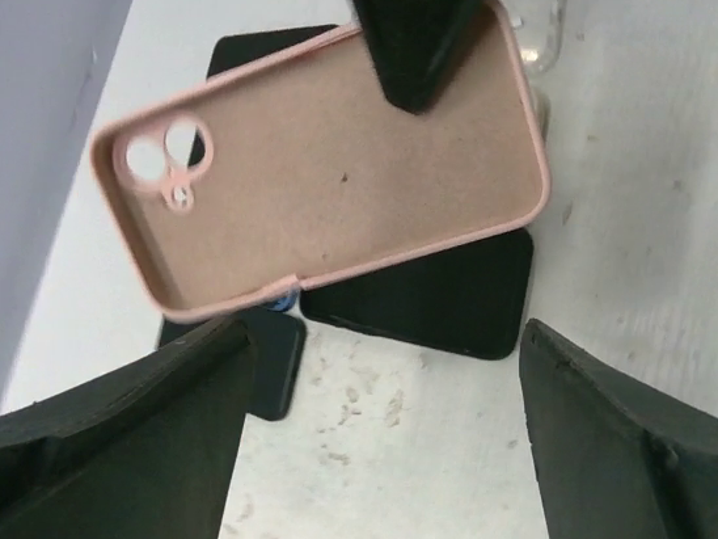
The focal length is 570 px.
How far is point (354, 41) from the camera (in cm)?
17.7
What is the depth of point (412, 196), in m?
0.188
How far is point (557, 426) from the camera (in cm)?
10.6
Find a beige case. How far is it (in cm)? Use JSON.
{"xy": [340, 186], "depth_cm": 19.2}
